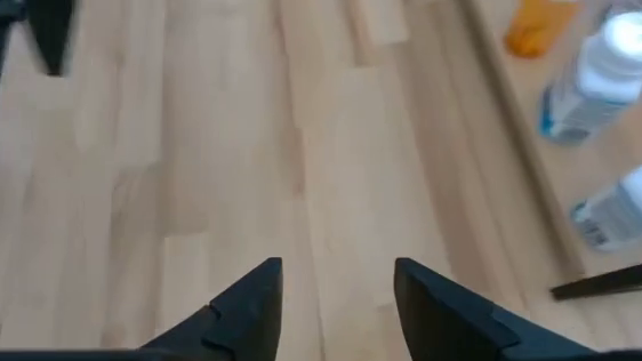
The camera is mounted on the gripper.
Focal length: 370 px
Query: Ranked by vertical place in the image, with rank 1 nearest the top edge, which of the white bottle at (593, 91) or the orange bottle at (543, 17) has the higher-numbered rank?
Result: The white bottle.
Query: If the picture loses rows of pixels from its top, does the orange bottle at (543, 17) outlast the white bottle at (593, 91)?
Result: No.
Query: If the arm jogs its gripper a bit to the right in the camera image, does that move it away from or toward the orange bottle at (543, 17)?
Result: Toward.
